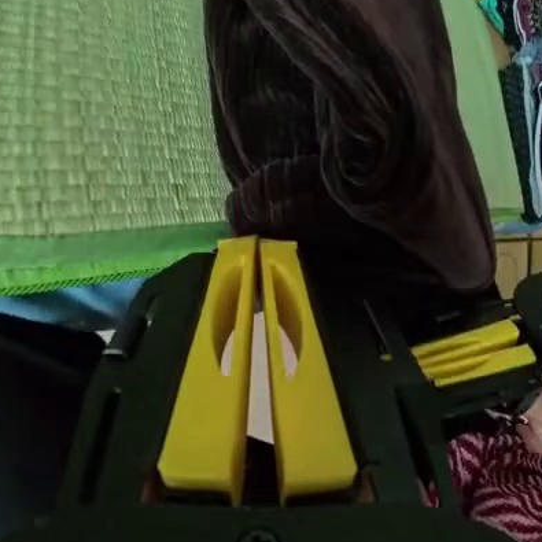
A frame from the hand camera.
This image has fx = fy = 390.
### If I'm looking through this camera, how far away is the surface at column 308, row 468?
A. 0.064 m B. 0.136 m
A.

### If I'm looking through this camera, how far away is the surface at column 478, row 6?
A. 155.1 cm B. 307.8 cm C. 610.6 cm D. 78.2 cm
D.

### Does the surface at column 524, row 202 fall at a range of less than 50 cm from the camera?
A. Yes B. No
B.

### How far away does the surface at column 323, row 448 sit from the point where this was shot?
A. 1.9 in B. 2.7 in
B.

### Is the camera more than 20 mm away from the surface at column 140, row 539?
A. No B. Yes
B.

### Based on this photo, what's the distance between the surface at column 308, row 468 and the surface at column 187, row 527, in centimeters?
2.4 cm.

